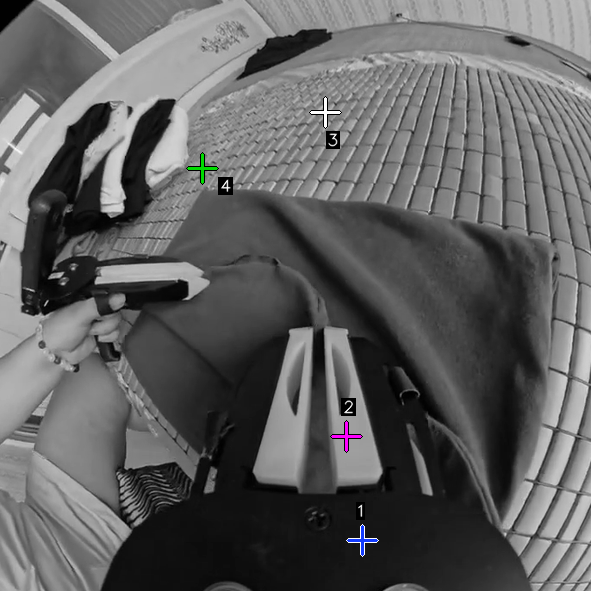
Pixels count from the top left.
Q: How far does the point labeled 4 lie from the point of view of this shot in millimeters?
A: Its depth is about 518 mm.
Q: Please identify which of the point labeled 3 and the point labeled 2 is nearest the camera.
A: The point labeled 2 sits closer.
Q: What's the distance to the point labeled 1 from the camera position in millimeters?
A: About 32 mm from the camera.
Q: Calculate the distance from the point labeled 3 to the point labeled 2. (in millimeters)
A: Approximately 530 mm.
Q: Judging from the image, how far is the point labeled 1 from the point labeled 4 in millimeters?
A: roughly 643 mm
